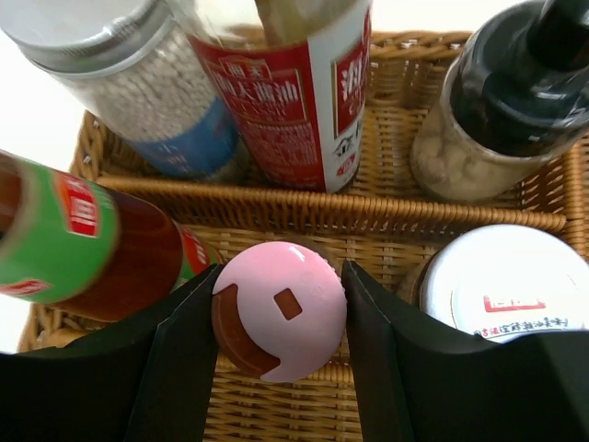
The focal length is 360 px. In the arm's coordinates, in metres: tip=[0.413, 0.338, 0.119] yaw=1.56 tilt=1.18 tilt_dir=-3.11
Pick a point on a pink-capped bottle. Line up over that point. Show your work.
Pink-capped bottle: at (276, 319)
Going straight down, the gripper lands at: (284, 271)
Error right in the image ~ 0.002 m
Error up in the image ~ -0.020 m
Image right, in the arm's axes = (cos(yaw), sin(yaw)) = (cos(1.56), sin(1.56)) = (0.011, 1.000)
Image up, in the arm's axes = (-sin(yaw), cos(yaw)) = (-1.000, 0.011)
Move = error right * image right + error up * image up = 0.002 * (0.011, 1.000) + (-0.020) * (-1.000, 0.011) = (0.020, 0.002) m
Target = tip + move = (0.413, 0.338) + (0.020, 0.002) = (0.433, 0.340) m
Distance to move = sqrt(0.020**2 + 0.002**2) = 0.02010 m
Already lined up (within 0.02 m)? 0.02010 >= 0.02, so no
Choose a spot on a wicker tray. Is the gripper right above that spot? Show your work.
Wicker tray: at (386, 215)
Going straight down, the gripper lands at: (284, 271)
Error right in the image ~ 0.050 m
Error up in the image ~ 0.036 m
Image right, in the arm's axes = (cos(yaw), sin(yaw)) = (cos(1.56), sin(1.56)) = (0.011, 1.000)
Image up, in the arm's axes = (-sin(yaw), cos(yaw)) = (-1.000, 0.011)
Move = error right * image right + error up * image up = 0.050 * (0.011, 1.000) + 0.036 * (-1.000, 0.011) = (-0.035, 0.050) m
Target = tip + move = (0.413, 0.338) + (-0.035, 0.050) = (0.378, 0.388) m
Distance to move = sqrt((-0.035)**2 + 0.050**2) = 0.061 m
Lined up (within 0.02 m)? 0.061 >= 0.02, so no
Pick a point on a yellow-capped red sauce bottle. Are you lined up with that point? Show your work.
Yellow-capped red sauce bottle: at (83, 240)
Going straight down, the gripper lands at: (284, 271)
Error right in the image ~ -0.049 m
Error up in the image ~ 0.000 m
Image right, in the arm's axes = (cos(yaw), sin(yaw)) = (cos(1.56), sin(1.56)) = (0.011, 1.000)
Image up, in the arm's axes = (-sin(yaw), cos(yaw)) = (-1.000, 0.011)
Move = error right * image right + error up * image up = -0.049 * (0.011, 1.000) + 0.000 * (-1.000, 0.011) = (-0.001, -0.049) m
Target = tip + move = (0.413, 0.338) + (-0.001, -0.049) = (0.412, 0.289) m
Distance to move = sqrt((-0.001)**2 + (-0.049)**2) = 0.049 m
Lined up (within 0.02 m)? 0.049 >= 0.02, so no
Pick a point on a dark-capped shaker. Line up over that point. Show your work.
Dark-capped shaker: at (497, 101)
Going straight down, the gripper lands at: (284, 271)
Error right in the image ~ 0.084 m
Error up in the image ~ 0.057 m
Image right, in the arm's axes = (cos(yaw), sin(yaw)) = (cos(1.56), sin(1.56)) = (0.011, 1.000)
Image up, in the arm's axes = (-sin(yaw), cos(yaw)) = (-1.000, 0.011)
Move = error right * image right + error up * image up = 0.084 * (0.011, 1.000) + 0.057 * (-1.000, 0.011) = (-0.056, 0.085) m
Target = tip + move = (0.413, 0.338) + (-0.056, 0.085) = (0.357, 0.423) m
Distance to move = sqrt((-0.056)**2 + 0.085**2) = 0.102 m
Already lined up (within 0.02 m)? 0.102 >= 0.02, so no
